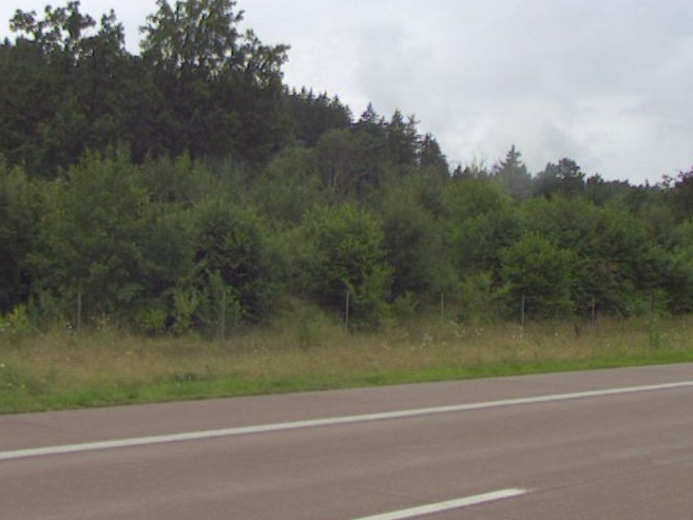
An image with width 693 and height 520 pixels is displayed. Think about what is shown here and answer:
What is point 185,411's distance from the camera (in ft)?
42.1

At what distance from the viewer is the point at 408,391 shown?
620 inches

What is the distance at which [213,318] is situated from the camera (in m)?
35.6

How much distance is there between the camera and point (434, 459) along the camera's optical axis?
375 inches

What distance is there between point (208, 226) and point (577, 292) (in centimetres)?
1984

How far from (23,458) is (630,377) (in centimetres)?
1344

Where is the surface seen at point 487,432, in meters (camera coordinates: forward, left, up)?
(11.44, -1.47, -1.78)

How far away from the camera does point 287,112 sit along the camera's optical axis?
7332cm

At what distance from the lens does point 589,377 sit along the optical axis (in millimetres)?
19387

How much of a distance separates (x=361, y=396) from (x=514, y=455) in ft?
18.1

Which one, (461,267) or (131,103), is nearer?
(461,267)

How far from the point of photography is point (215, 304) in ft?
111

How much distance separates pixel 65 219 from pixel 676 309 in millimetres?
34697

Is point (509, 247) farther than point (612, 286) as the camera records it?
No

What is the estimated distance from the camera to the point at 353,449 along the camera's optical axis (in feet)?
32.7

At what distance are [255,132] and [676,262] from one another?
30331mm

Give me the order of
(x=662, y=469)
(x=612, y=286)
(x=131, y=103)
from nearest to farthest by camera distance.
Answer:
(x=662, y=469) → (x=612, y=286) → (x=131, y=103)

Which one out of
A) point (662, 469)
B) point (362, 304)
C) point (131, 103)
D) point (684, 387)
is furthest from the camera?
point (131, 103)

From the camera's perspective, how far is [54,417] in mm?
11907

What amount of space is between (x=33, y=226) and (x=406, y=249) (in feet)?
49.3

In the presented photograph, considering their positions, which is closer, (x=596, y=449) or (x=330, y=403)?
(x=596, y=449)

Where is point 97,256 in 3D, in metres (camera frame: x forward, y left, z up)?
(34.33, 8.36, 0.11)

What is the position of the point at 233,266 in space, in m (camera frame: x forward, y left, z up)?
(35.18, 3.84, -0.20)
